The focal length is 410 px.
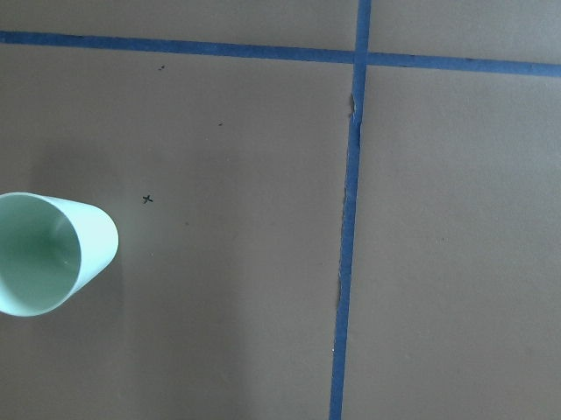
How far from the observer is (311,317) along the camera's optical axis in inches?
13.24

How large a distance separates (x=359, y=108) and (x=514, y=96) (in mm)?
126

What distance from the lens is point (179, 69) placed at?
1.064 ft

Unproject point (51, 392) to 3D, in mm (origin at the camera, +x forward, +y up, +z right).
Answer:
(337, -154, -192)

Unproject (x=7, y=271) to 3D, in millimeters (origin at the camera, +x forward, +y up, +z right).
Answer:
(276, -43, -188)

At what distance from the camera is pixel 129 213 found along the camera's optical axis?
330 millimetres

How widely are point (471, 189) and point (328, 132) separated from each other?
0.126 m

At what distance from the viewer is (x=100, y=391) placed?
0.338 metres

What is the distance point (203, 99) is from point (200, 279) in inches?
5.78

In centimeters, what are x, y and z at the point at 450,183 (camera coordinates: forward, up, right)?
(33.1, 2.1, 13.8)

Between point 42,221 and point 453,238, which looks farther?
point 453,238

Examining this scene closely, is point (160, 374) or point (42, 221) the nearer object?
point (42, 221)

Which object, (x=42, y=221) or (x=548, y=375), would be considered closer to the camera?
(x=42, y=221)

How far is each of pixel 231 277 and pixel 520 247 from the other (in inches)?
9.43

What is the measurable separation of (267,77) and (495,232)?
22.5 cm

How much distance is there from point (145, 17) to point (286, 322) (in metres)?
0.272

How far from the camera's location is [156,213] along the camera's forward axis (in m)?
0.330

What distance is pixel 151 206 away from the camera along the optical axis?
0.330 meters

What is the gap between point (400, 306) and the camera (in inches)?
13.25

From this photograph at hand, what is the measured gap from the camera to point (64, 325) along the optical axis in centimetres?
33.4

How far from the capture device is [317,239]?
0.333 meters
